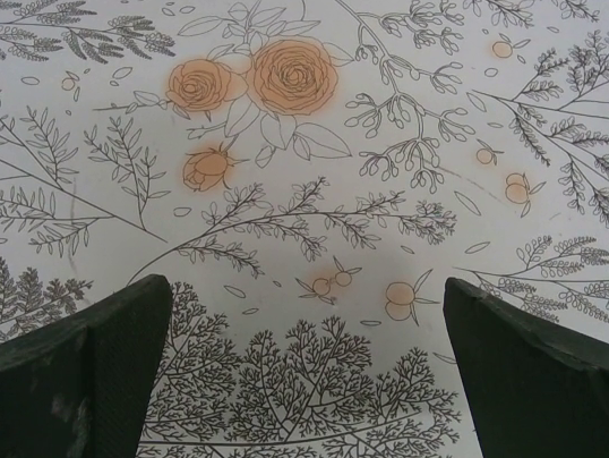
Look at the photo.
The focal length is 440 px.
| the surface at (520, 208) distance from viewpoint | 183 millimetres |
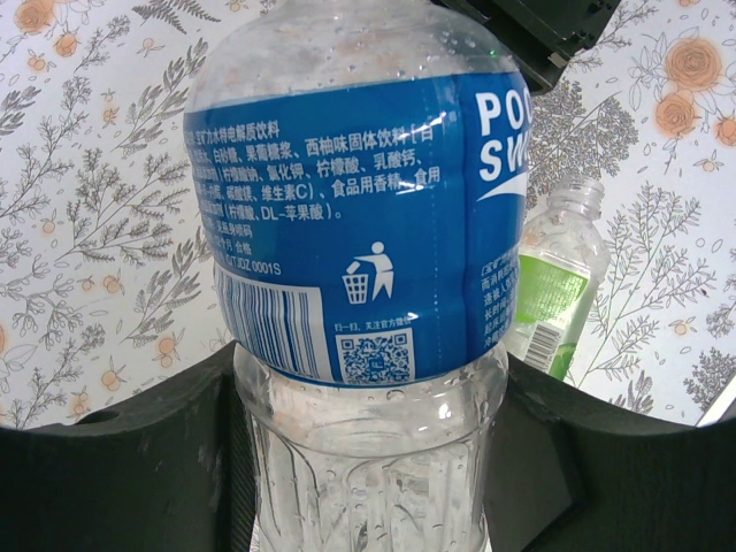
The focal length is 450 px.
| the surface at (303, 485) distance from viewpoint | 88 millimetres |
